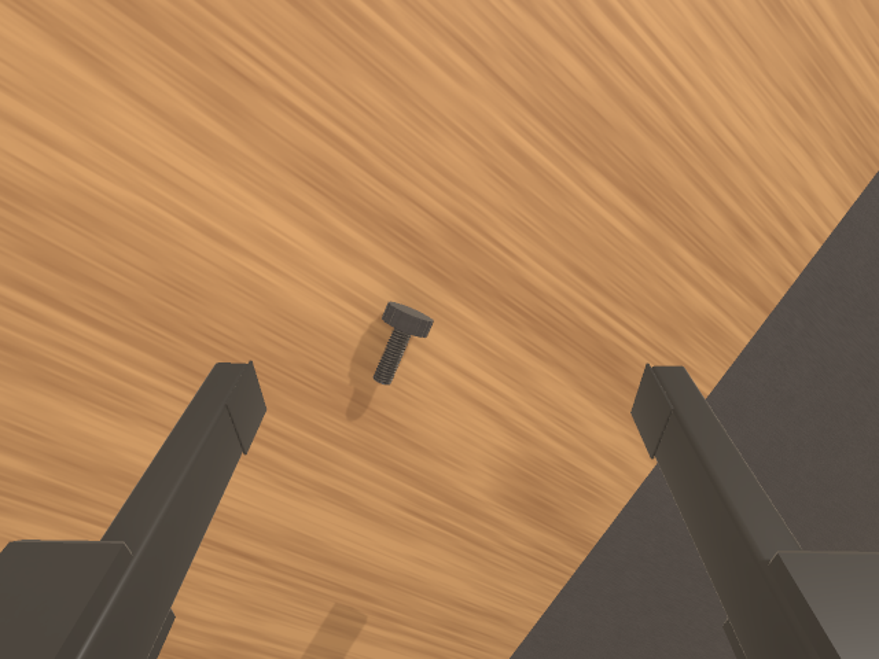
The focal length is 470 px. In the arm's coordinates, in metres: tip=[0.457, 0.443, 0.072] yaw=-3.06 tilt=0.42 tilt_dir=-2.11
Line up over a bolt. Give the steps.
Bolt: at (400, 338)
Spot straight below the gripper: (410, 332)
Gap right in the image ≈ -0.004 m
Gap up in the image ≈ -0.002 m
Image right, in the arm's axes = (cos(yaw), sin(yaw)) = (cos(-3.06), sin(-3.06)) = (-0.997, -0.082)
Image up, in the arm's axes = (-sin(yaw), cos(yaw)) = (0.082, -0.997)
Move = gap right * image right + gap up * image up = -0.004 * (-0.997, -0.082) + (-0.002) * (0.082, -0.997) = (0.004, 0.002) m
Goal = tip + move = (0.457, 0.443) + (0.004, 0.002) = (0.461, 0.445) m
Distance to move = sqrt(0.004^2 + 0.002^2) = 0.004 m
Lined up to begin with (within 0.02 m)? 0.004 < 0.02, so yes
